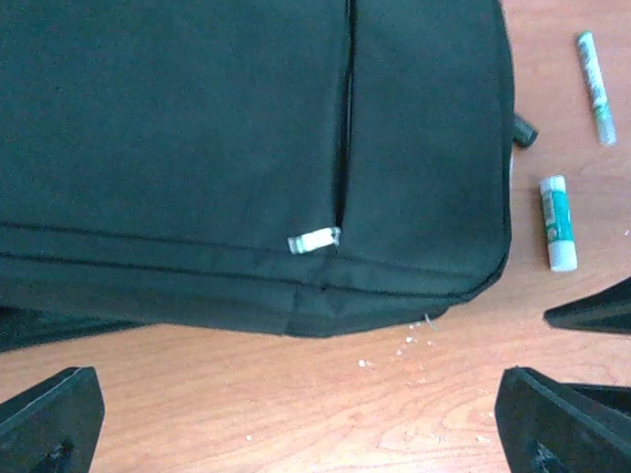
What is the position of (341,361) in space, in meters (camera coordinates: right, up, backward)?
(0.018, -0.091, -0.315)

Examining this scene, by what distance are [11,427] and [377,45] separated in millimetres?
268

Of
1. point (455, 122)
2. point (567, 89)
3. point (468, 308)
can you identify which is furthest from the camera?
point (567, 89)

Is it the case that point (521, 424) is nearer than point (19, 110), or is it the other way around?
point (521, 424)

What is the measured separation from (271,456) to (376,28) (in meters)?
0.29

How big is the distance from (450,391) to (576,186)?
0.24 meters

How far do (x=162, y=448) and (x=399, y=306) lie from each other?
0.576ft

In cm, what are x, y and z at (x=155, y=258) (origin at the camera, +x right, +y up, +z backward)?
(-8.4, -1.2, -22.4)

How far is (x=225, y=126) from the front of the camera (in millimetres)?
244

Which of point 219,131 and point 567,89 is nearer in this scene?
point 219,131

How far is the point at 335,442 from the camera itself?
0.30 m

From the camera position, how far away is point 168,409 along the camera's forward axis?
0.916 ft

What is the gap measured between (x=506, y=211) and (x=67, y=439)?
26.8cm

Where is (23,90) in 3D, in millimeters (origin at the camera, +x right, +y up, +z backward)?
(-156, 78, -223)

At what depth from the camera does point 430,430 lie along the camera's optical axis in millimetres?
314

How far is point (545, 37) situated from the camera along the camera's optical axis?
18.67 inches

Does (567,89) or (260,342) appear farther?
(567,89)

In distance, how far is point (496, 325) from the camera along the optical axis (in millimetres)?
353

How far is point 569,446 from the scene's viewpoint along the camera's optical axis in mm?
71

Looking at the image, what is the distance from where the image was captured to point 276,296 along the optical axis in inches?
9.57

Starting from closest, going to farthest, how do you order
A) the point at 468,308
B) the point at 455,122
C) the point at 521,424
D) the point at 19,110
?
1. the point at 521,424
2. the point at 19,110
3. the point at 455,122
4. the point at 468,308

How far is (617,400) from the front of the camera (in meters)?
0.20

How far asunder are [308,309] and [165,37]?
0.18 m
